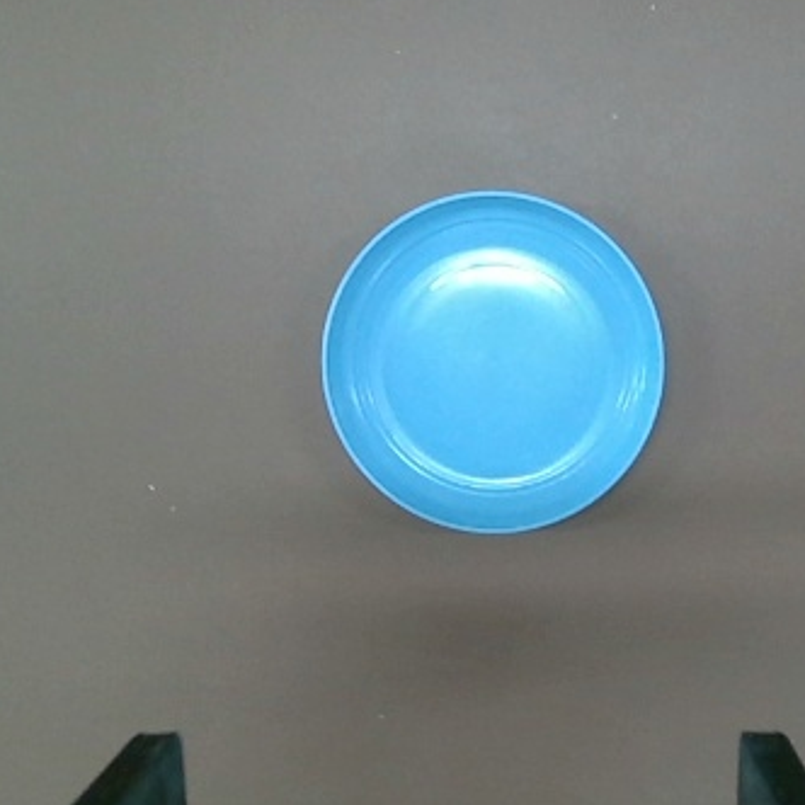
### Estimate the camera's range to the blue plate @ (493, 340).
556 millimetres

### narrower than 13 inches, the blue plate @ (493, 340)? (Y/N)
Y

